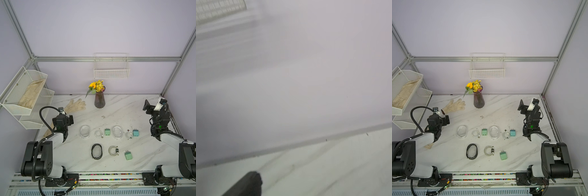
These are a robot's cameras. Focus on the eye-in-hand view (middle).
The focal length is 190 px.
Find the distance between point (302,45) and the camera. Measure in inches. Reply in plain English.
About 16.5 inches from the camera.

So how far away from us is point (255,5) in this picture (inches)? Reply in plain English.
About 15.9 inches.

In this picture, how far from the camera is point (226,158) (inches)? Reply in plain English.
I'd say 23.7 inches.

Point (203,143) — depth (inches)? Reply in plain English.
Somewhere near 23.4 inches.

What's the depth to point (348,28) (inches)? Reply in plain English.
Approximately 14.9 inches.

What's the z-distance of point (197,87) from the camera (inches)? Reply in plain English.
20.6 inches or so.

Checking: how far is point (257,90) from my camera right now (inches)? Reply in plain English.
Around 19.5 inches.

dist point (302,45) to point (348,28) (inches)? Reply in plain English.
About 4.2 inches apart.

